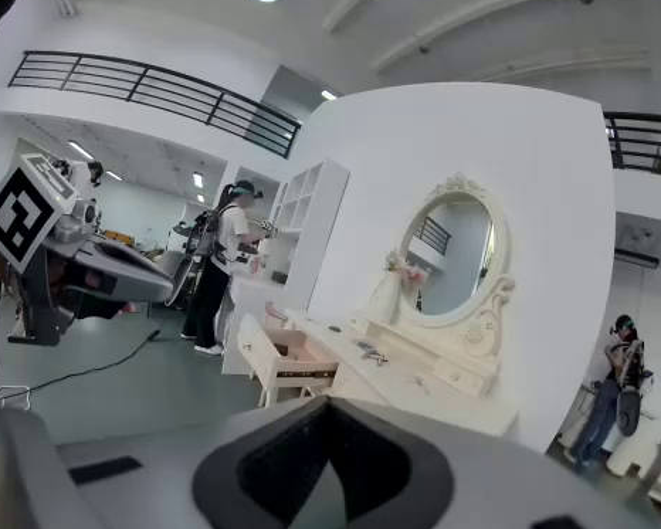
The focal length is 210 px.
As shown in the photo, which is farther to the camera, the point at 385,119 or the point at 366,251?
the point at 385,119

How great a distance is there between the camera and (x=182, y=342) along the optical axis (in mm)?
1726

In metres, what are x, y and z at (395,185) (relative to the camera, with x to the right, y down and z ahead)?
(0.398, -0.504, 1.294)

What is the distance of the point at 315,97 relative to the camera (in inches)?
151.70

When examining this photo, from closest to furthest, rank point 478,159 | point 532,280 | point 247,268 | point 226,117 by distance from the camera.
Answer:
point 532,280
point 478,159
point 247,268
point 226,117

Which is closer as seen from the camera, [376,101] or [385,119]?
[385,119]

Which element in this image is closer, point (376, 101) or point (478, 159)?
point (478, 159)

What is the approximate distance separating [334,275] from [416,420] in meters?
1.520

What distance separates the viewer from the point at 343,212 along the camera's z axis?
67.57 inches

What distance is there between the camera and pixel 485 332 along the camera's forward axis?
645mm

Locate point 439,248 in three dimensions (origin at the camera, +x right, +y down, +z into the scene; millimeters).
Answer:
(515, -84, 962)

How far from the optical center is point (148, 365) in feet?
3.906

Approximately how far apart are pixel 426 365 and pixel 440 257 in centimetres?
49.6

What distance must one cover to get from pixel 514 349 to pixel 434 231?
0.640 meters

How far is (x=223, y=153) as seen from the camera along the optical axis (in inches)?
125.89

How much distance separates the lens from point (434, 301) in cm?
89.7

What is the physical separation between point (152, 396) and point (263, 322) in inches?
36.34

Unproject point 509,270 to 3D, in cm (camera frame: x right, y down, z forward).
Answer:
(65.4, 0.1, 64.8)

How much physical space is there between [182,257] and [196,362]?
34.60 inches

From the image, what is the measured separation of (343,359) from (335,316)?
2.636 feet

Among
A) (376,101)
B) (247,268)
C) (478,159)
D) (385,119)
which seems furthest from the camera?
(247,268)

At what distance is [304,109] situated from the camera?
383.9 cm

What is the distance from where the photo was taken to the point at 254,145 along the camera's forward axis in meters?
3.432
